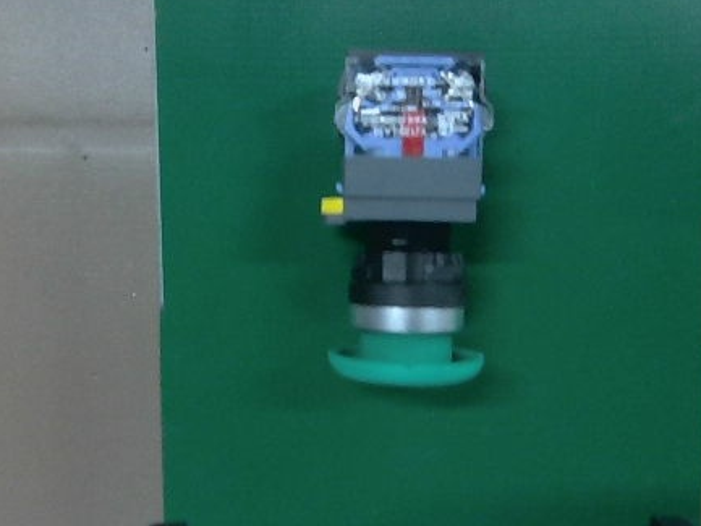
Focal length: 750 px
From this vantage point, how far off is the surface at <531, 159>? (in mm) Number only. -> 194
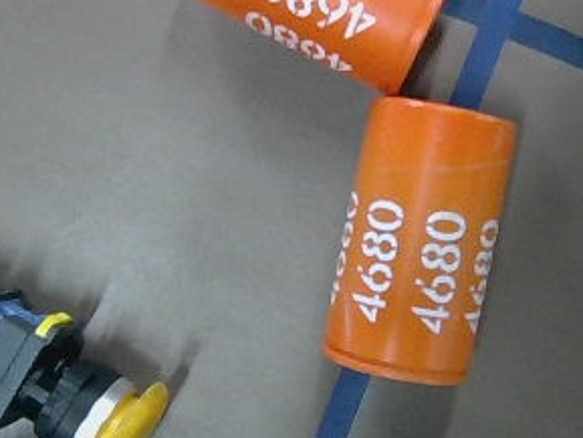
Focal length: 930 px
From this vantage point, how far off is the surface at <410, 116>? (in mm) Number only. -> 265
